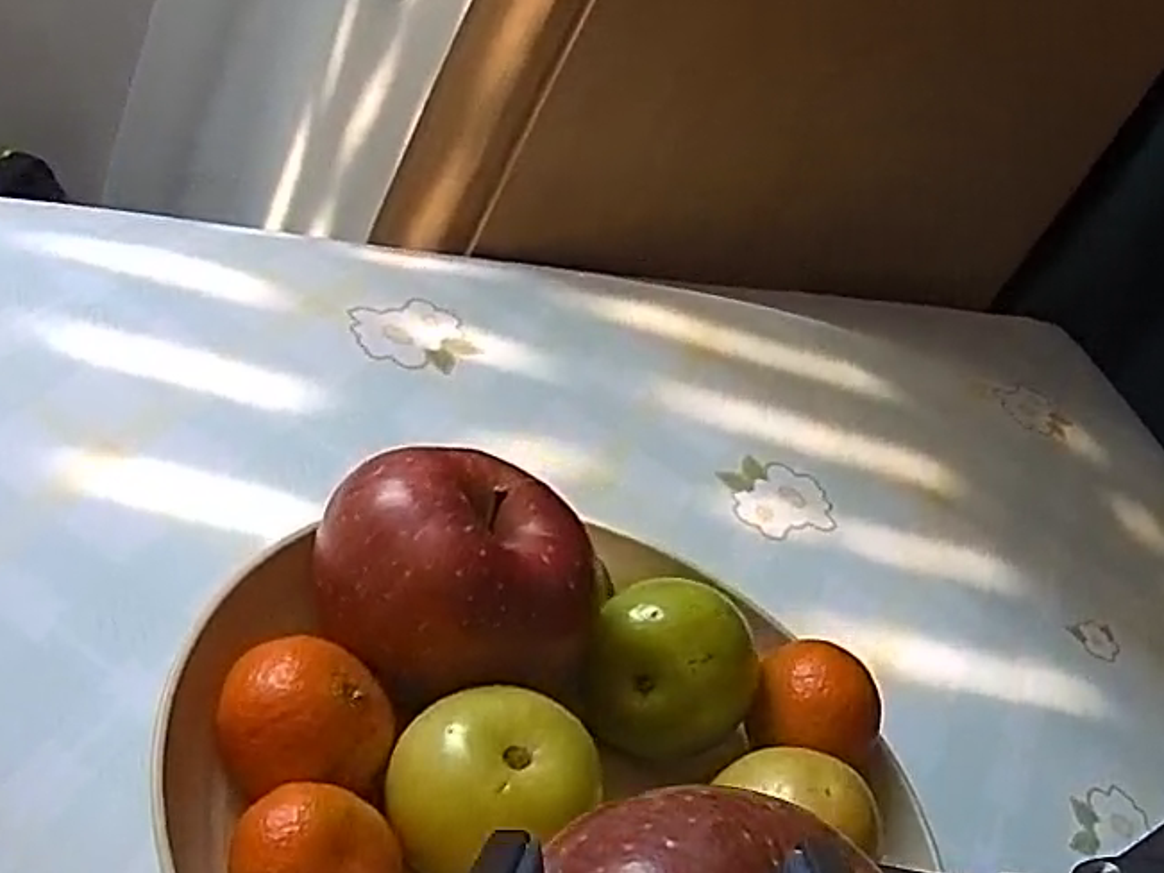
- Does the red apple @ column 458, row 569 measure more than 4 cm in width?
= Yes.
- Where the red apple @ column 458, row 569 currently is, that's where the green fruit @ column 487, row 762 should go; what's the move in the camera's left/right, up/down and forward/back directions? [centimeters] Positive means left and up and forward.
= [0.8, 3.9, 1.4]
